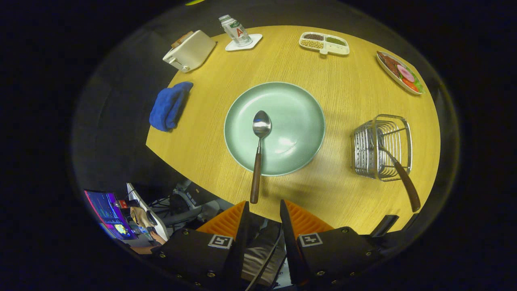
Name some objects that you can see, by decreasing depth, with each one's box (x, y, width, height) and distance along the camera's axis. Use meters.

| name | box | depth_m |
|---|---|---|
| blue towel | [149, 82, 44, 50] | 0.323 |
| utensil with brown handle | [250, 110, 21, 94] | 0.271 |
| light green plate | [224, 82, 101, 94] | 0.255 |

